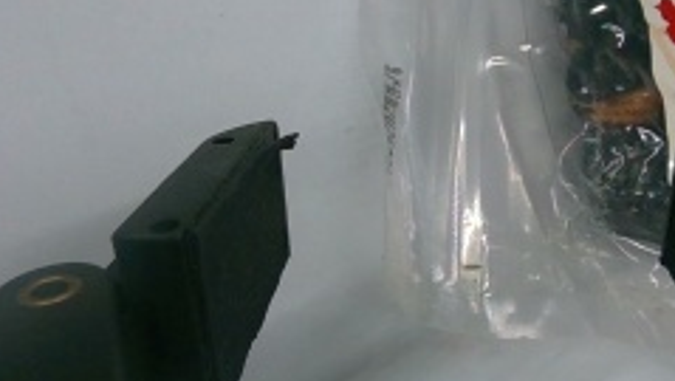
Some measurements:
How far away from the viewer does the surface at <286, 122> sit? 14.8 centimeters.
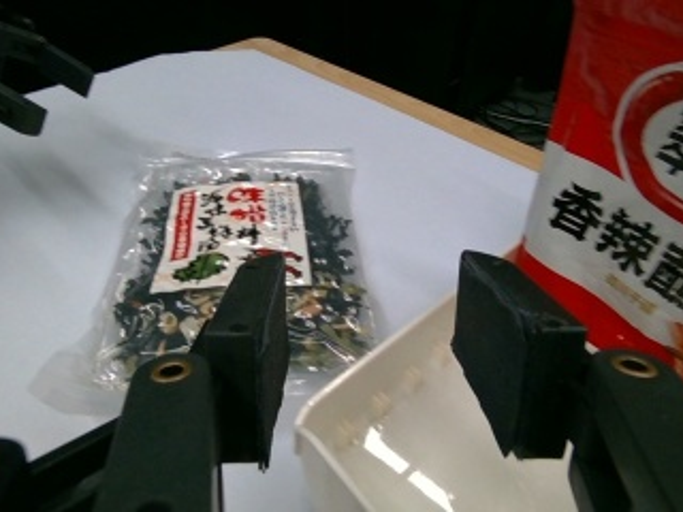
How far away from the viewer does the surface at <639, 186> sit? 20.7 centimeters.
